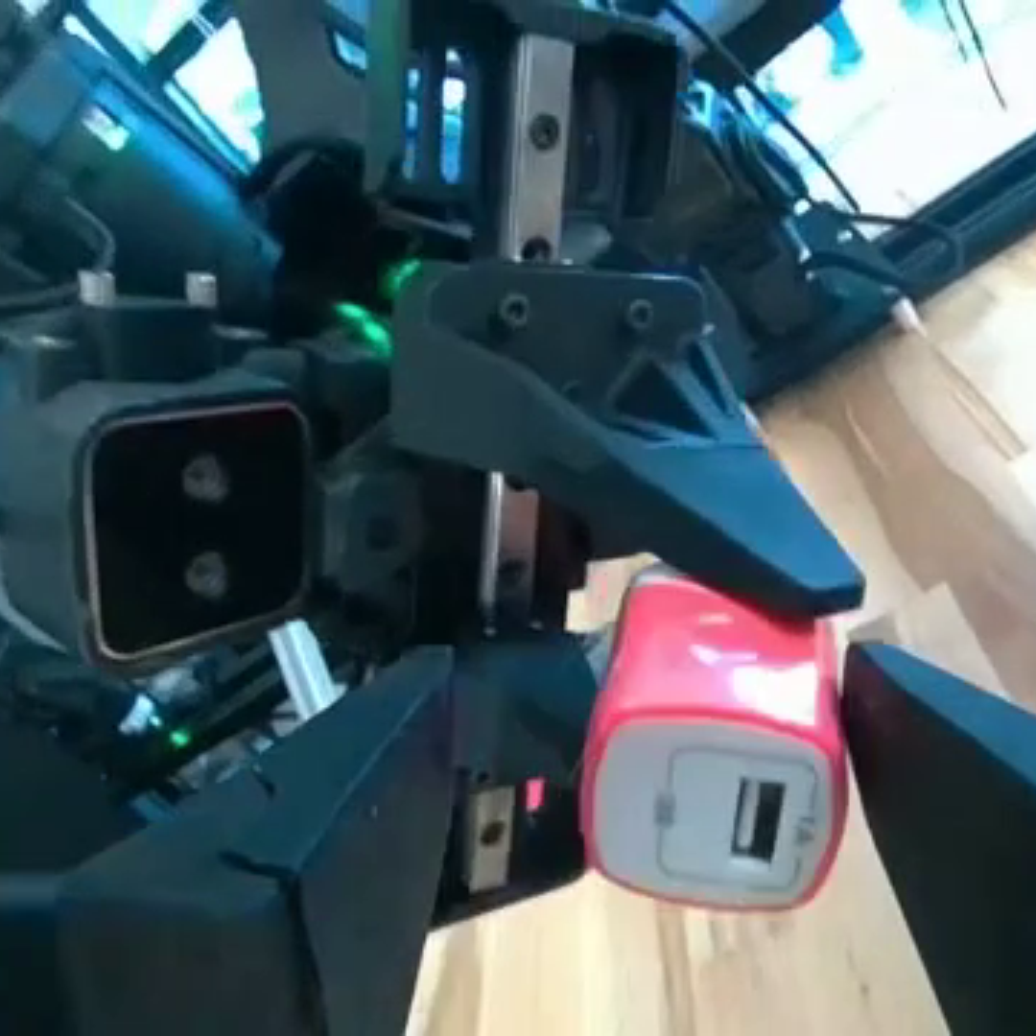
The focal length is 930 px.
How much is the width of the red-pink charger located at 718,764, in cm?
2.9 centimetres.
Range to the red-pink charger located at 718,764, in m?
0.106 metres.
